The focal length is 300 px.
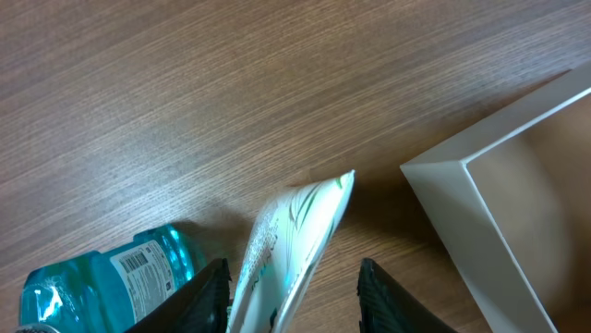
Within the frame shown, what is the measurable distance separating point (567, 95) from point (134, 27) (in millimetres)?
345

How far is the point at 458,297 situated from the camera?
0.873 feet

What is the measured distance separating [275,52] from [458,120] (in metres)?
0.179

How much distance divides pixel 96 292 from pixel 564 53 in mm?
404

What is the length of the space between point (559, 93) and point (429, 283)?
17.7cm

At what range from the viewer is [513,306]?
0.645ft

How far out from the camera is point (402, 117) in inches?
10.74

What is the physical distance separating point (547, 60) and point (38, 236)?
499 millimetres

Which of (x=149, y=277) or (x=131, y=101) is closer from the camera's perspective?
(x=149, y=277)

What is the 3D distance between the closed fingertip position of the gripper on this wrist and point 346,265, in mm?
189

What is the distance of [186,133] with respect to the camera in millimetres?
278

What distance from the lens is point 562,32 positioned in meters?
0.270

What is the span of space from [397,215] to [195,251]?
0.187m

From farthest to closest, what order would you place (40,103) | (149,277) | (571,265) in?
(40,103) → (571,265) → (149,277)

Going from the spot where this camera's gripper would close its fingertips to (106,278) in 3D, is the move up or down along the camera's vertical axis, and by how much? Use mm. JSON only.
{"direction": "down", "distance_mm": 29}

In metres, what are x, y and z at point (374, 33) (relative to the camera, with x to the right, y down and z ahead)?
(0.073, -0.123, 0.276)

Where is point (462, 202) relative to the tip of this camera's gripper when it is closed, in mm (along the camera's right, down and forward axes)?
(106, -12, 93)

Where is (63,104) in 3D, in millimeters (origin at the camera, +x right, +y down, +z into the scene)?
(-222, -59, 283)

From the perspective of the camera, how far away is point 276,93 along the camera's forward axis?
0.908 ft

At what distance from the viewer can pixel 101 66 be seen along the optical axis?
0.929 feet

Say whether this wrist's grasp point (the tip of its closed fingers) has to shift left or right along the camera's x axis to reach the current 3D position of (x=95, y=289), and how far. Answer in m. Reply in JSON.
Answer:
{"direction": "left", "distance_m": 0.105}

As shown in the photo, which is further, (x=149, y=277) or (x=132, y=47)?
(x=132, y=47)

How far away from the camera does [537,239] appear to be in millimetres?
265

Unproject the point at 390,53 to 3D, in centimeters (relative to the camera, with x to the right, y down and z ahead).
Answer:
(8.7, -10.5, 27.5)

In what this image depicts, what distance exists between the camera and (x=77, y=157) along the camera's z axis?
281mm

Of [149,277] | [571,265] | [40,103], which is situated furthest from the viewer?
[40,103]
